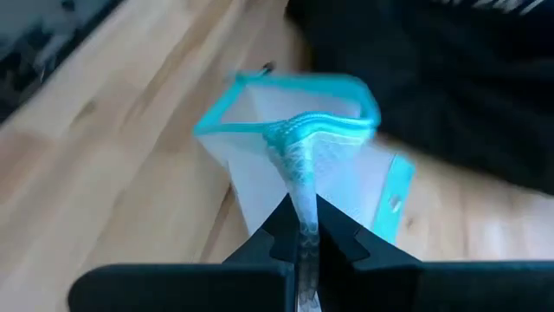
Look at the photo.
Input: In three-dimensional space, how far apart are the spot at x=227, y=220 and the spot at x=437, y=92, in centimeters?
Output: 29.0 centimeters.
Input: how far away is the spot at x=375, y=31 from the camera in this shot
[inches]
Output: 14.0 inches.
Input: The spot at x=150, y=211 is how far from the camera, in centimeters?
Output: 26.0 centimeters.
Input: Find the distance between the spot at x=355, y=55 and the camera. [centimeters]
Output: 34.4 centimeters.
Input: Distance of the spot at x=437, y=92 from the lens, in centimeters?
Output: 34.0 centimeters.
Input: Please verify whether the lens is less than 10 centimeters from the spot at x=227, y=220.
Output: No.
